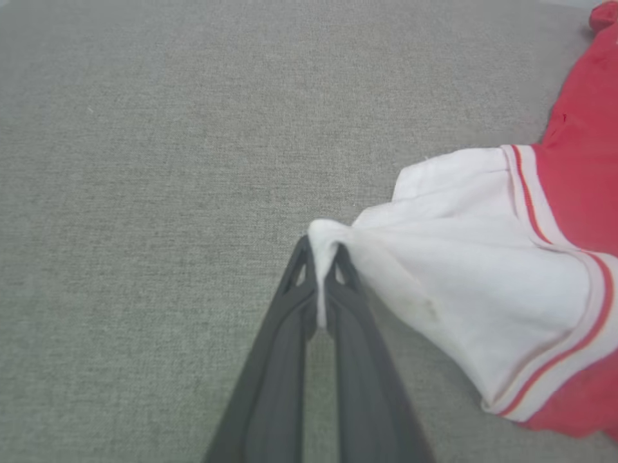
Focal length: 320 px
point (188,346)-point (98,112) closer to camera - Point (188,346)
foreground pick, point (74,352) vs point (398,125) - Point (74,352)
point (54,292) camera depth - 15 centimetres
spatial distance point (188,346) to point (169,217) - 6 centimetres
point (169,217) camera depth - 16 centimetres
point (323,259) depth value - 9 centimetres
